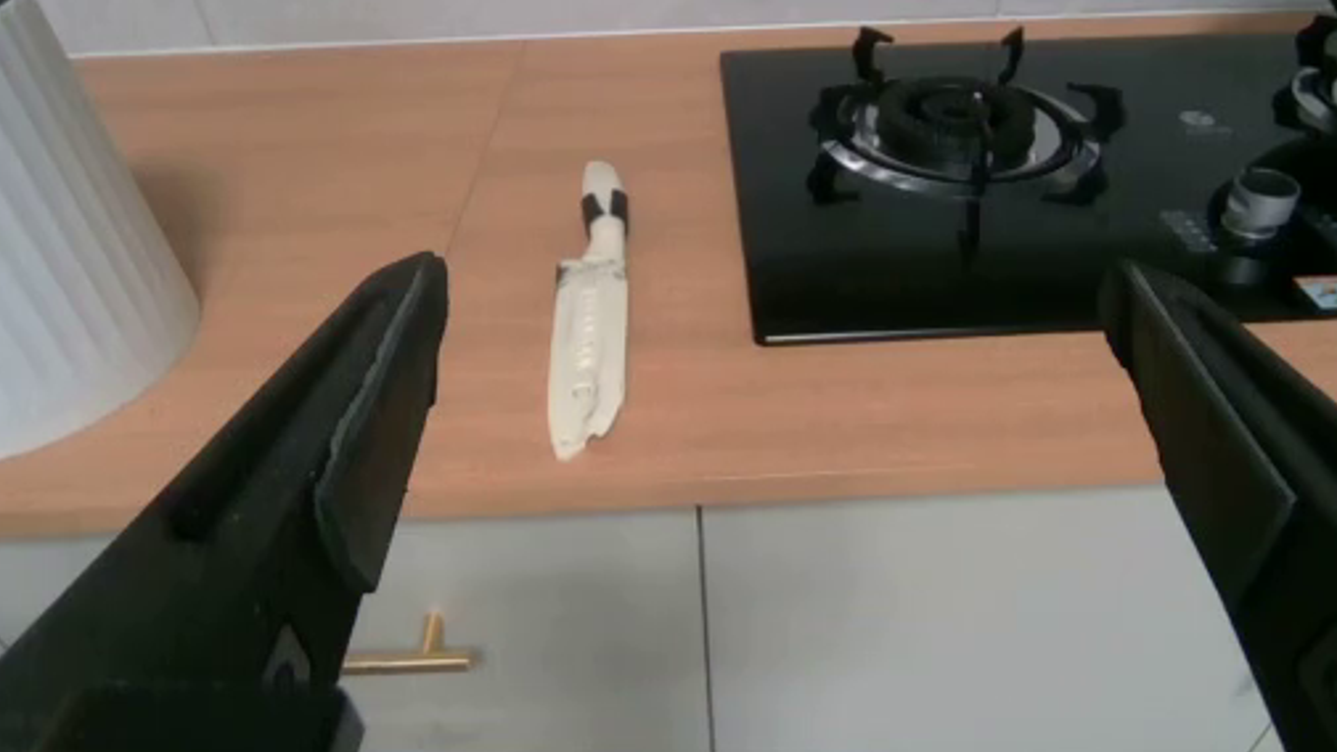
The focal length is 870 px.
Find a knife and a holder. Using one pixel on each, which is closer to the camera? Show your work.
Knife: pixel (589, 305), depth: about 49.0 cm
Holder: pixel (6, 226), depth: about 37.4 cm
Comparison: 37.4 < 49.0
Answer: holder
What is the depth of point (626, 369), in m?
0.467
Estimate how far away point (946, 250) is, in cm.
54.9
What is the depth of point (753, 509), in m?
0.446
